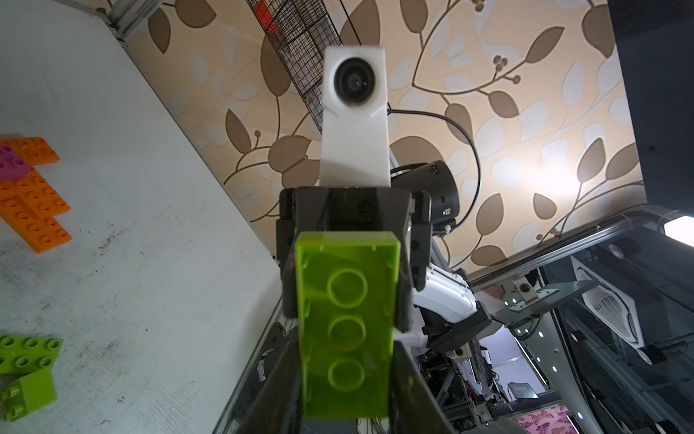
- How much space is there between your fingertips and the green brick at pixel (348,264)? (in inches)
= 1.6
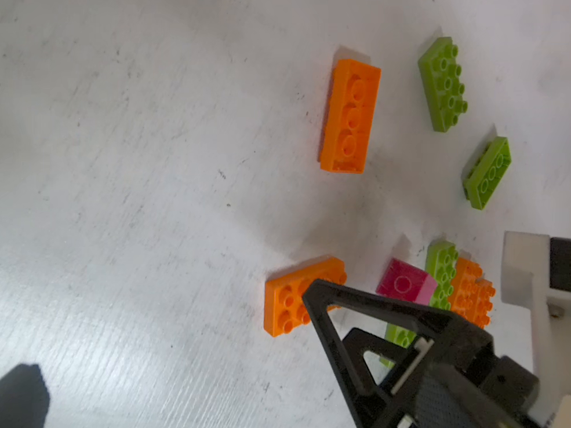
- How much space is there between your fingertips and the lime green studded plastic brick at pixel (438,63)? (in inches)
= 10.6
